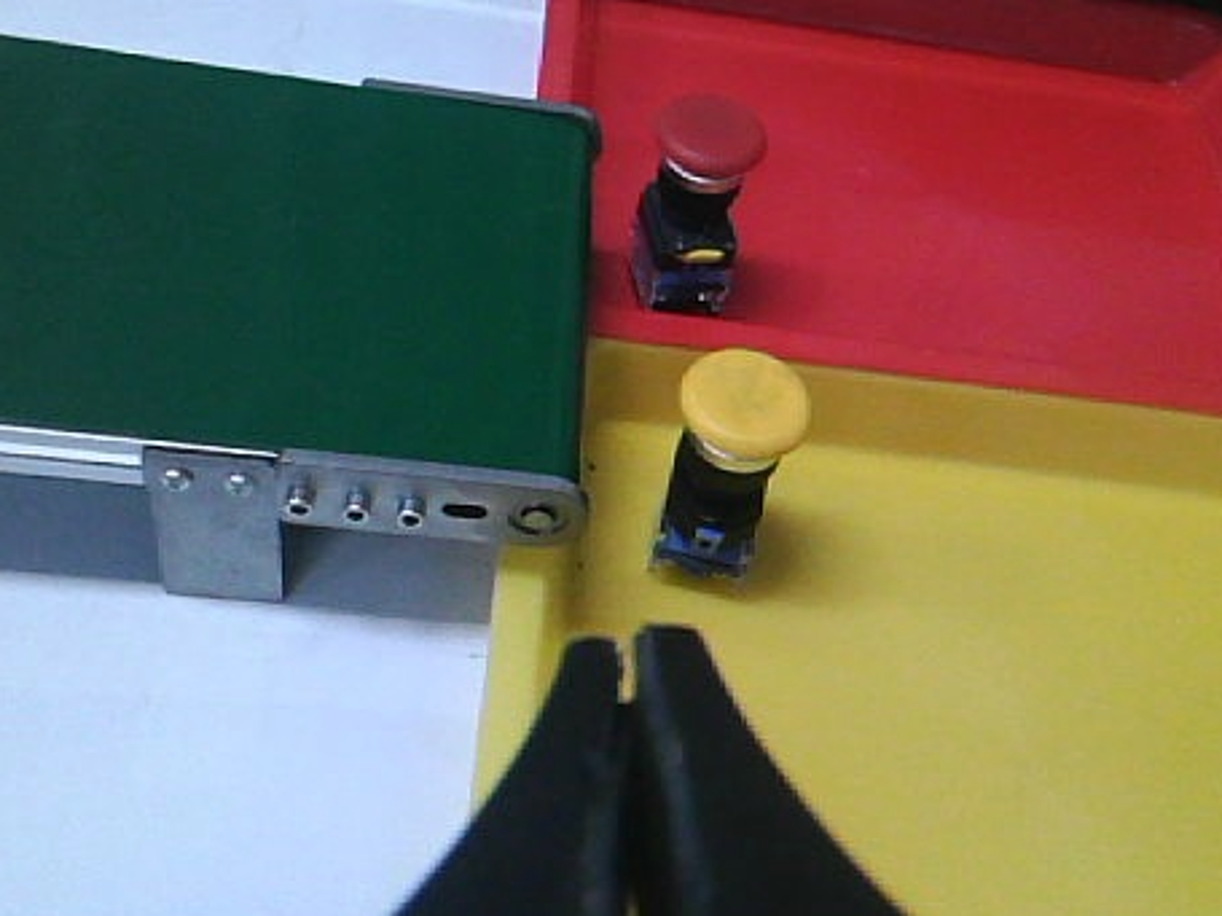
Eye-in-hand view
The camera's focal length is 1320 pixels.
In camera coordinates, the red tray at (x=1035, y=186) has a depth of 56.7 cm.
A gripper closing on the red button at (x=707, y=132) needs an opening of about 3.6 cm.
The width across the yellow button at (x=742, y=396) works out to 3.6 cm.
